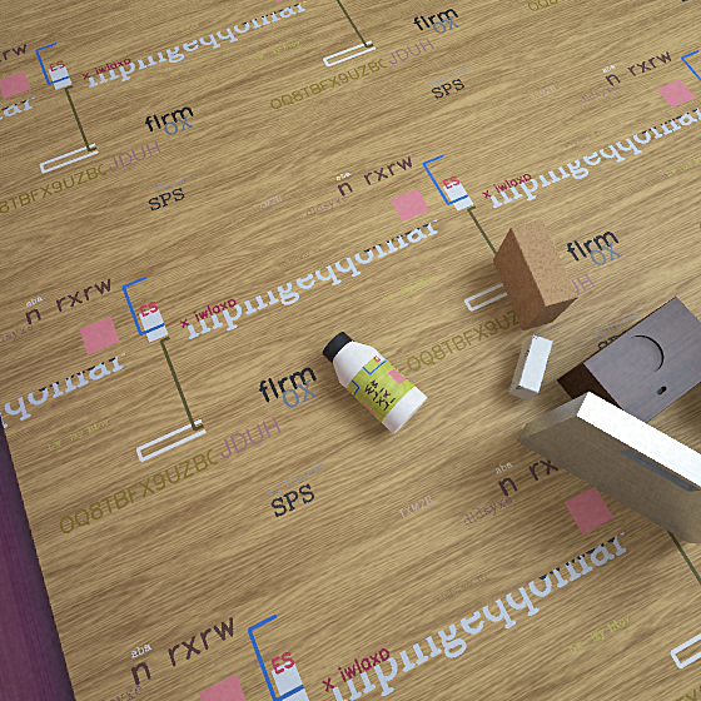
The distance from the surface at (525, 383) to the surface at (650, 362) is 0.106 metres.
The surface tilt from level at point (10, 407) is 0 deg.
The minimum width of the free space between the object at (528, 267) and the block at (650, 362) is 0.048 metres.
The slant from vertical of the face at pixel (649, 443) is 90 deg.
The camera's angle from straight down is 18 deg.
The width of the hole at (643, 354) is 0.035 metres.
